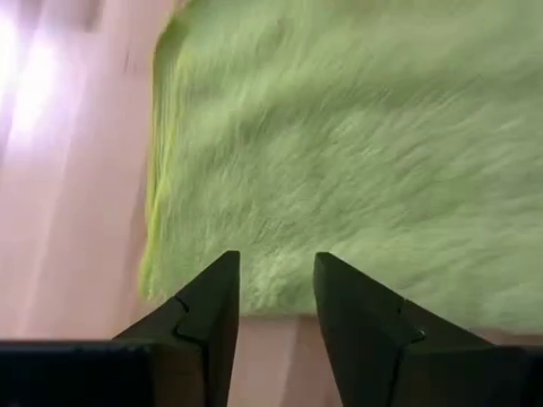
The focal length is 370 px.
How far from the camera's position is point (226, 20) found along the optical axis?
6.22 inches

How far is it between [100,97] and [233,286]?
0.13 meters

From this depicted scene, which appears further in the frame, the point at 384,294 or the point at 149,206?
the point at 149,206

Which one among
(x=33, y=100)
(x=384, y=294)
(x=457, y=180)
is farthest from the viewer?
(x=33, y=100)

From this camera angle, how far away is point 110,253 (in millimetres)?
161

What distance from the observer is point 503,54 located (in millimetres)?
136

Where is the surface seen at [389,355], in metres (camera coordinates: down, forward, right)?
(0.026, 0.064, 0.020)

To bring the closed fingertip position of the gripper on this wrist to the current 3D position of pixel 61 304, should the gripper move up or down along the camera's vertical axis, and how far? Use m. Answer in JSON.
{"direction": "down", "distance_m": 0.027}

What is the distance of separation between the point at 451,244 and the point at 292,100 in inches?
3.21

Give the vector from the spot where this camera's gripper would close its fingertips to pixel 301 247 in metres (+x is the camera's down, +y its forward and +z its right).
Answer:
(-0.003, 0.035, 0.008)

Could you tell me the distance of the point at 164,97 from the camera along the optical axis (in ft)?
0.53

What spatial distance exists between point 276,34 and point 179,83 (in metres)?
0.05

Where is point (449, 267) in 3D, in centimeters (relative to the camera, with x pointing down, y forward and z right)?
(2.3, 13.4, 6.4)

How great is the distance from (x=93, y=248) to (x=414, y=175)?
141 mm

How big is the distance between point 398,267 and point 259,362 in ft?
0.21

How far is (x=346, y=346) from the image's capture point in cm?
8.2

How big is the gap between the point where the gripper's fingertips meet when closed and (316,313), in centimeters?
4.2

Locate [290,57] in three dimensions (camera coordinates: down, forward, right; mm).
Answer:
(-60, 151, 7)

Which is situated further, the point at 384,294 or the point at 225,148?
the point at 225,148

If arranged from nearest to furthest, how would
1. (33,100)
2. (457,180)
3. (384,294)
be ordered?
1. (384,294)
2. (457,180)
3. (33,100)

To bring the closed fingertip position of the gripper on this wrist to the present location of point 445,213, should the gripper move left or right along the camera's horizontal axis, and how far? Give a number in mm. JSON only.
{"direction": "right", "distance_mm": 59}

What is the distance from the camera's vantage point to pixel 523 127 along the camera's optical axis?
5.24 inches

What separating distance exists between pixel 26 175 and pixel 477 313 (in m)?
0.20

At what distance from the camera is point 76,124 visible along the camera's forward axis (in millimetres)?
170

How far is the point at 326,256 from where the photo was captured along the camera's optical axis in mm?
104

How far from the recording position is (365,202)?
141 millimetres

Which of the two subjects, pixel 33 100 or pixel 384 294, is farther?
pixel 33 100
